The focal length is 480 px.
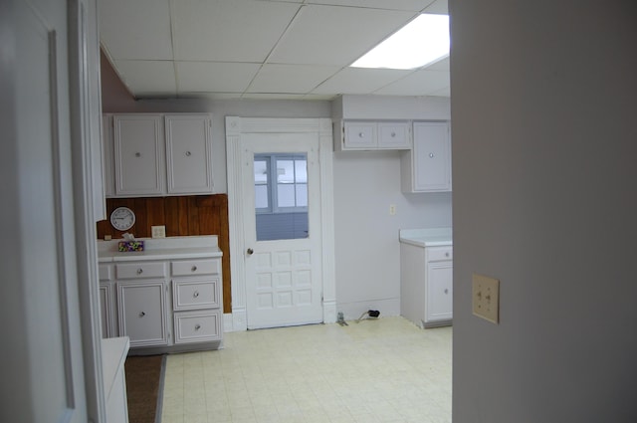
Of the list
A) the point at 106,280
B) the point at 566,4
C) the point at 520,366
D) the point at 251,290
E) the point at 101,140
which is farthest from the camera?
the point at 251,290

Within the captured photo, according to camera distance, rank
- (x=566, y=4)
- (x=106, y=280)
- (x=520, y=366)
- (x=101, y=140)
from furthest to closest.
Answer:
(x=106, y=280)
(x=101, y=140)
(x=520, y=366)
(x=566, y=4)

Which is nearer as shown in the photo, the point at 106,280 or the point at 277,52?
the point at 277,52

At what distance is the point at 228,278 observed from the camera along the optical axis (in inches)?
195

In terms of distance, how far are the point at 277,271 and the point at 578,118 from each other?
171 inches

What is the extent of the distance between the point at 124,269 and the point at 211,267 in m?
0.74

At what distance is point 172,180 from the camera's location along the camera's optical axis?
4508 millimetres

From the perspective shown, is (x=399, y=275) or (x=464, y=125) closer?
(x=464, y=125)

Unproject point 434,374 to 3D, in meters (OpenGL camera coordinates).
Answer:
(0.92, -1.29, -3.77)

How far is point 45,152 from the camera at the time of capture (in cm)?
80

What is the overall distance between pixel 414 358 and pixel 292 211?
78.1 inches

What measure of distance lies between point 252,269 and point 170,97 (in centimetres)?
193

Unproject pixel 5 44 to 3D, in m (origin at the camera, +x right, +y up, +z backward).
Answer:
(-0.42, 0.22, -0.63)

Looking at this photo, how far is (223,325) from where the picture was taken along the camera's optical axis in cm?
464

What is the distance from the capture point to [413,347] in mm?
4414

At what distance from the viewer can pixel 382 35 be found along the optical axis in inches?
115

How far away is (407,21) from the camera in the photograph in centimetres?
271

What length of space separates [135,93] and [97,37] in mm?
3267

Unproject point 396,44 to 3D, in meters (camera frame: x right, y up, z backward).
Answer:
(0.52, 1.11, -3.16)

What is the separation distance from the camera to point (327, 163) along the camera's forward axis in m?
5.17

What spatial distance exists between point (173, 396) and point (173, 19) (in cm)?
257

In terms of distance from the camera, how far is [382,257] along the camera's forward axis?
5398 mm
